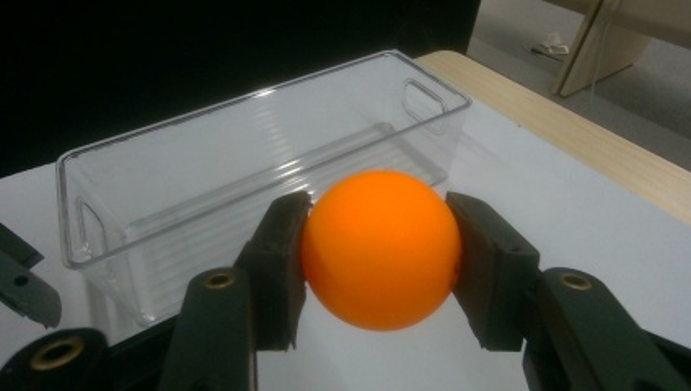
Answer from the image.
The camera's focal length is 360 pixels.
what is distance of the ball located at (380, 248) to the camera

73 millimetres

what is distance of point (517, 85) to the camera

437 millimetres

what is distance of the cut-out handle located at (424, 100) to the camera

293 millimetres

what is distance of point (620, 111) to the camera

1563 millimetres

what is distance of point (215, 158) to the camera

275 millimetres

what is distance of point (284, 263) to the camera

69 millimetres

